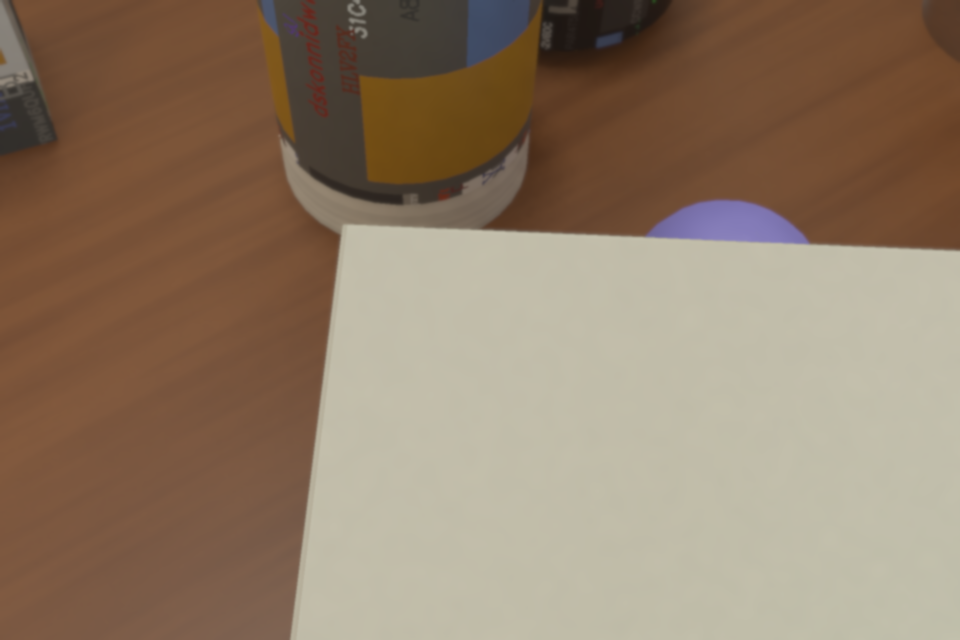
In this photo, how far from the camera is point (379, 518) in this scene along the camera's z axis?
14.1cm

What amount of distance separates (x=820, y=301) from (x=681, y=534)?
43mm

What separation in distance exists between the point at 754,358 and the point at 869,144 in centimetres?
14.0

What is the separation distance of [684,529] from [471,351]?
0.122 feet

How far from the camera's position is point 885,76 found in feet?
0.943

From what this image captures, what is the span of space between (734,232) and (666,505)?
0.259ft

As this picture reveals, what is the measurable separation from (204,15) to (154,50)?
1.7cm

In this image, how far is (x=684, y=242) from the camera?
0.166 m

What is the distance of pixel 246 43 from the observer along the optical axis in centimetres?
28.7

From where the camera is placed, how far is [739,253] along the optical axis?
166 mm

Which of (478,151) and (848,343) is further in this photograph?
(478,151)

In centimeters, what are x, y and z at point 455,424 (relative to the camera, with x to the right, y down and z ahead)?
(-0.3, 1.4, 14.8)

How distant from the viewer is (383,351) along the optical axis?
15.4 cm

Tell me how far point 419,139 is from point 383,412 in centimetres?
8.8

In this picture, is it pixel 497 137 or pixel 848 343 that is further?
pixel 497 137

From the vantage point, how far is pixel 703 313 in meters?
0.159

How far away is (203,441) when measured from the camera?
22.4 cm

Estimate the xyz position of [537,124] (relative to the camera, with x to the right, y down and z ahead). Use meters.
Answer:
(0.014, -0.048, 0.274)

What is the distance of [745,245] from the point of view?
16.6cm

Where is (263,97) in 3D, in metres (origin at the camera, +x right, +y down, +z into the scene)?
(-0.053, -0.055, 0.277)

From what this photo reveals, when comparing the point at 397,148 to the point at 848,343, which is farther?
the point at 397,148
